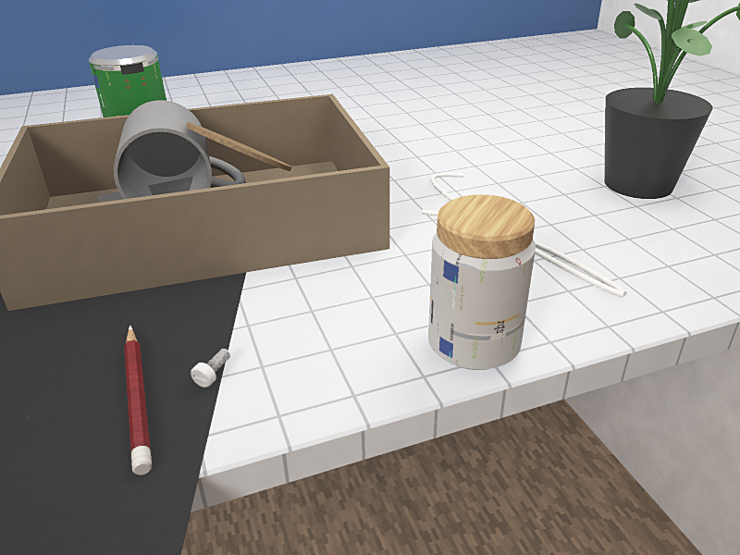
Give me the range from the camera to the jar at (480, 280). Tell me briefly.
364 millimeters.
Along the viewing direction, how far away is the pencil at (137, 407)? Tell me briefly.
I'd estimate 372 millimeters.
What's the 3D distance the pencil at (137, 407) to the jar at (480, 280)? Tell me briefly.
That's roughly 215 millimeters.
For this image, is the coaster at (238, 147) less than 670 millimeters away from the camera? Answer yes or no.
yes
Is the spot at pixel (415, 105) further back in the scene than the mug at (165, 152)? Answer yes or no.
yes
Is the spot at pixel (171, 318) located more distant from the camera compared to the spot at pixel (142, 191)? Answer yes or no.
no
